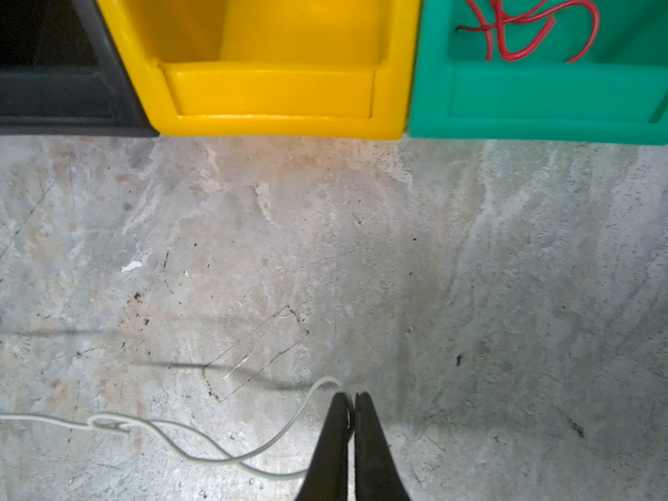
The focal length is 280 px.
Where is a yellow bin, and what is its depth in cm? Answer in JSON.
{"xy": [236, 67], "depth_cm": 12.1}
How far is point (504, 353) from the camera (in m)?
0.140
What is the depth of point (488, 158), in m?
0.157
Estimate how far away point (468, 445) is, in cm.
13.3
